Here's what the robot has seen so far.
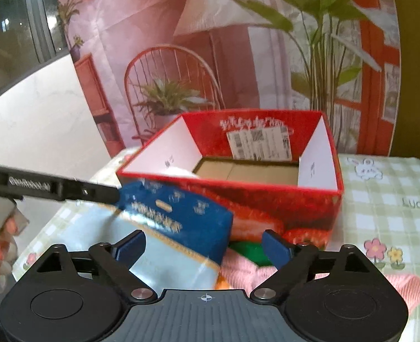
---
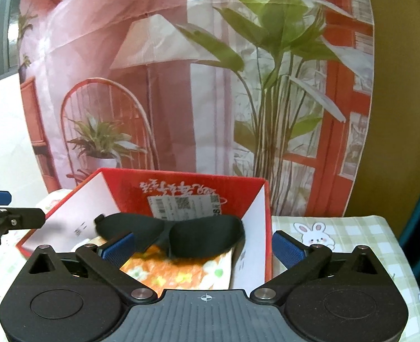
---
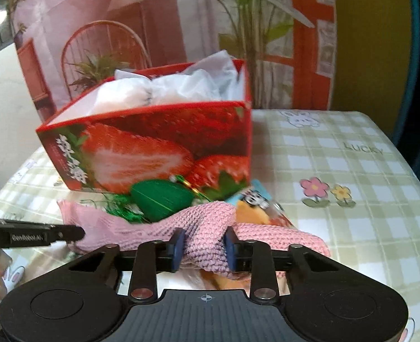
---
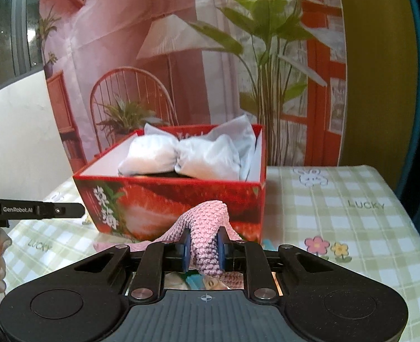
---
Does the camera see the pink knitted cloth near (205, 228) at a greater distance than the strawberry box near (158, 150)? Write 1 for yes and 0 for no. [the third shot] 0
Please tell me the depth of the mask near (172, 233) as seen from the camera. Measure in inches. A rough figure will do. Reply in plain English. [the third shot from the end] Maybe 11 inches.
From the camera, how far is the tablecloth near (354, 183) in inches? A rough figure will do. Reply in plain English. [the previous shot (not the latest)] That's 10 inches.
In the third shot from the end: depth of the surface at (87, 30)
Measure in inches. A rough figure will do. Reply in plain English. Close to 16 inches.
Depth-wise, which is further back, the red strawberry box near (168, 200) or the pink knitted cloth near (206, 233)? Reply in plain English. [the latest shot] That's the red strawberry box.
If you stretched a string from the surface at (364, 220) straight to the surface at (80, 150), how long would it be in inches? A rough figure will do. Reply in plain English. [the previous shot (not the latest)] approx 15 inches
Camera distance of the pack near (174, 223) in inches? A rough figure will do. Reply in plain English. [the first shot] I'd estimate 8 inches.
